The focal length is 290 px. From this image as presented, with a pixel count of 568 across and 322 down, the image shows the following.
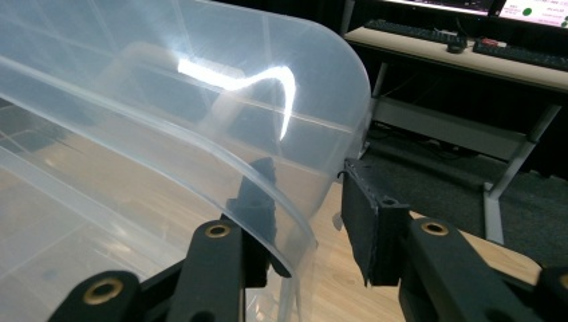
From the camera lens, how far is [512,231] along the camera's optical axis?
1.42 meters

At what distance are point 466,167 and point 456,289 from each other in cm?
213.8

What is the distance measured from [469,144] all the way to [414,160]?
0.37 metres

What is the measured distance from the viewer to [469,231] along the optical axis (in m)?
1.39

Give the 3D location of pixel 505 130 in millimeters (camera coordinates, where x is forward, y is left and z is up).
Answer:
(1431, -1101, 149)

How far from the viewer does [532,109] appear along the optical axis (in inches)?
65.47

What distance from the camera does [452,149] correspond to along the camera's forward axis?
1.97 m

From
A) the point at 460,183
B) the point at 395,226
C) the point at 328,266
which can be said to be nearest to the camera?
the point at 395,226

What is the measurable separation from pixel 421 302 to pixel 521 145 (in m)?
1.74

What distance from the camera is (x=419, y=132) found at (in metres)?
1.63

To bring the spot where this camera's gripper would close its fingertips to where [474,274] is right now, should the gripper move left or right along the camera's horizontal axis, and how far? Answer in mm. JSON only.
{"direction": "right", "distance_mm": 26}

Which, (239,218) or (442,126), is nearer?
(239,218)

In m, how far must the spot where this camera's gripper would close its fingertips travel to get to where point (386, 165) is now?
1.78

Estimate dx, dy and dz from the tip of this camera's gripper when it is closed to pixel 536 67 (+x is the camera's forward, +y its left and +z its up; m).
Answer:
(0.880, -0.860, 0.326)

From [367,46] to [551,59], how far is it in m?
0.67

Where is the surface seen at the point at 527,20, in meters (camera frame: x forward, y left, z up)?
(1.117, -0.940, 0.540)

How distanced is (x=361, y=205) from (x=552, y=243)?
6.107ft

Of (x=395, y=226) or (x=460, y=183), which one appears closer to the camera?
(x=395, y=226)

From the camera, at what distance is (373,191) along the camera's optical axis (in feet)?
0.25

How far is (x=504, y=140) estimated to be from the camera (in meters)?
1.44

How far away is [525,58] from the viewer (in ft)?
3.42

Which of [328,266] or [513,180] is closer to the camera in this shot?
[328,266]

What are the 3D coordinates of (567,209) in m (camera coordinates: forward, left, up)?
(1.610, -1.577, -0.272)

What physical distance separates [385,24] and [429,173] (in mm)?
928

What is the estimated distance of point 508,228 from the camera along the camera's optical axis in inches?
56.36

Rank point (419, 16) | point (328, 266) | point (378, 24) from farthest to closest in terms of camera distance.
point (419, 16), point (378, 24), point (328, 266)

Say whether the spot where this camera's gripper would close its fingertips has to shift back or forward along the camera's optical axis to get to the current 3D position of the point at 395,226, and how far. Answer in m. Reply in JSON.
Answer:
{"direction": "back", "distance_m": 0.043}
